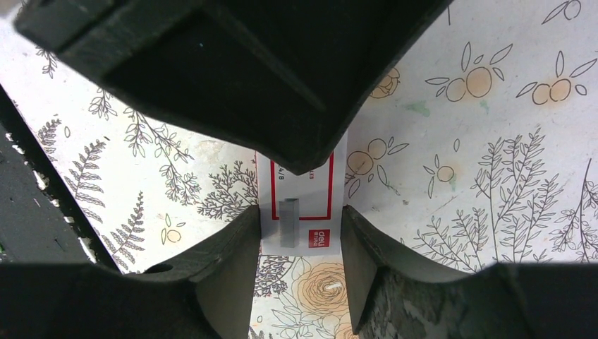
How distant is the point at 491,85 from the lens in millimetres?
130

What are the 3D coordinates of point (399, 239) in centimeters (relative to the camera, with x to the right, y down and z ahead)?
(5.1, 3.4, 15.9)

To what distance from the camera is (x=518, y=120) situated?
0.446ft

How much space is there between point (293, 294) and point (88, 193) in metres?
0.12

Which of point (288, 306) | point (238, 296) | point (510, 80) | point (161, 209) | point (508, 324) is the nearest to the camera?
point (508, 324)

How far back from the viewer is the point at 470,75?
128 millimetres

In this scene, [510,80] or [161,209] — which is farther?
[161,209]

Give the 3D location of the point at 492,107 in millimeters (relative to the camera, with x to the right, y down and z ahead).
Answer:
(84, -29, 133)

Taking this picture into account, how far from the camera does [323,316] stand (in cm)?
18.0

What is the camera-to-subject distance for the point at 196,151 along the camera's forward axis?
0.14 meters

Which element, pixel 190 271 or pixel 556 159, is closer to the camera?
pixel 190 271

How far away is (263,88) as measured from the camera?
68 millimetres

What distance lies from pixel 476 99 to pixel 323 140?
8.5 centimetres

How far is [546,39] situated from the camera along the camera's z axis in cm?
12.3

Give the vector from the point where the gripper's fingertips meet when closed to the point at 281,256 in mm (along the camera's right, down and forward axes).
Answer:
(-10, 26, 13)

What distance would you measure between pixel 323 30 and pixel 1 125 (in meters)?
0.15

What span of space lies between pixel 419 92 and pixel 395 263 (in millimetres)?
84

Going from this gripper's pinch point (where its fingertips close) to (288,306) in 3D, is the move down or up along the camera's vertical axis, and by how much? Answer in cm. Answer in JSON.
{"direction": "down", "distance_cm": 5.9}

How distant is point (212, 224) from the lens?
15.5 centimetres

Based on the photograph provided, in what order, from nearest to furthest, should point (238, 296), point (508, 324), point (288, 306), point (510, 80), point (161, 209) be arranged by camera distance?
point (508, 324)
point (238, 296)
point (510, 80)
point (161, 209)
point (288, 306)

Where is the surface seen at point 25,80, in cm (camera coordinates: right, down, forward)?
(-11.6, -3.9, 12.7)

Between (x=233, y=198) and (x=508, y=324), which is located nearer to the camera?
(x=508, y=324)

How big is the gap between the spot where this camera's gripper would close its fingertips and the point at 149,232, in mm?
79

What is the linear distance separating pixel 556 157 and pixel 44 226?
254 mm

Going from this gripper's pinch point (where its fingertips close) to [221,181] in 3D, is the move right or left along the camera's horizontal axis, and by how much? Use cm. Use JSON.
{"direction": "left", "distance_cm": 3.8}

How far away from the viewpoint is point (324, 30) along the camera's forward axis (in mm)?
61

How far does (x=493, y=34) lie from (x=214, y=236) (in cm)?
13.3
